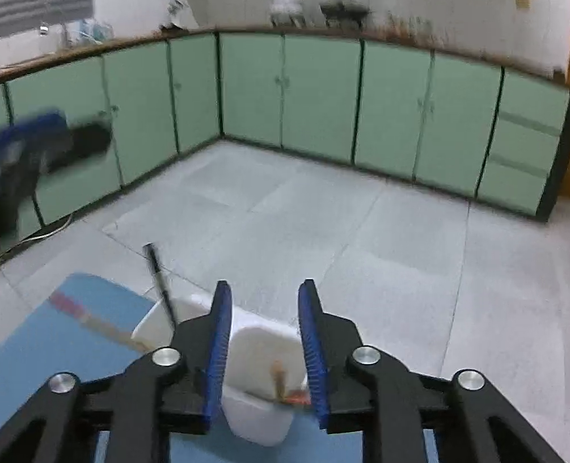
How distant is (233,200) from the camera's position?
1706mm

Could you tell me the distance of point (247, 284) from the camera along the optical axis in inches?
48.51

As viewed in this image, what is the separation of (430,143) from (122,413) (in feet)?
6.158

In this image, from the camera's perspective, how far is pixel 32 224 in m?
1.277

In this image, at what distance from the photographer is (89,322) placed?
1.371 feet

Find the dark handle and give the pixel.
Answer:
(163, 286)

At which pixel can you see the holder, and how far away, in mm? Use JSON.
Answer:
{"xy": [259, 388], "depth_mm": 252}

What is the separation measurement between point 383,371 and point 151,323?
26.1 centimetres

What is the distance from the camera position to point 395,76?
1.591 meters

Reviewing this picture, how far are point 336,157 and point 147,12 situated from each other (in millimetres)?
1662

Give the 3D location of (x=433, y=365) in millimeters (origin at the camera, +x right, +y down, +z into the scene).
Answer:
(456, 415, 945)

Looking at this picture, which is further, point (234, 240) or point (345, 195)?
point (345, 195)

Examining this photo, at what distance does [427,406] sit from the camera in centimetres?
7.3

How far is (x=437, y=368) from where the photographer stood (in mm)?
934

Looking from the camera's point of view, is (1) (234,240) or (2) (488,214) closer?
(1) (234,240)

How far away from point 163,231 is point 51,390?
4.854ft

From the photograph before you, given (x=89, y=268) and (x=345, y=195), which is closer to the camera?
(x=89, y=268)

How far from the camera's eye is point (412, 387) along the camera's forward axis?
0.249 ft

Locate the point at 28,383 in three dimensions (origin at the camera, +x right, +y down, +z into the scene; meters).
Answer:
(-0.317, 0.202, 0.319)
